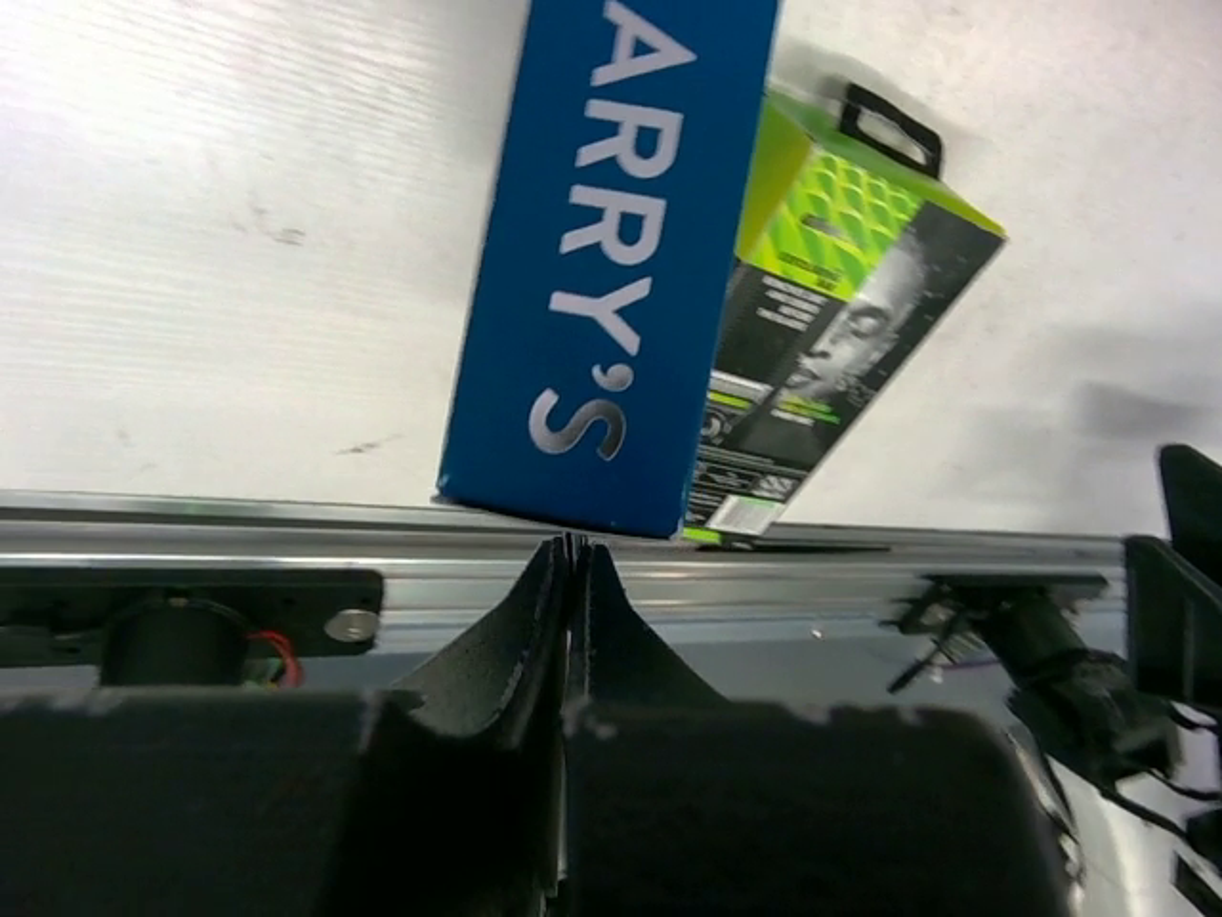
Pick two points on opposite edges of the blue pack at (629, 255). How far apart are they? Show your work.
Real size ≈ 3.4 cm
Endpoints: (486, 228), (729, 274)
Size in the image = √((729 − 486)² + (274 − 228)²) = 247 px
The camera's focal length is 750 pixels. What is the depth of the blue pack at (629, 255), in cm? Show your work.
Depth = focal length × real size / size in the image = 750 × 3.4 / 247 = 10.3 cm
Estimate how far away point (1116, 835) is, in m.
0.510
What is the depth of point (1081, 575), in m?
0.624
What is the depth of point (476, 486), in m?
0.105
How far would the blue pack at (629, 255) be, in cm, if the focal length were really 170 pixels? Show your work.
Depth = focal length × real size / size in the image = 170 × 3.4 / 247 = 2.3 cm
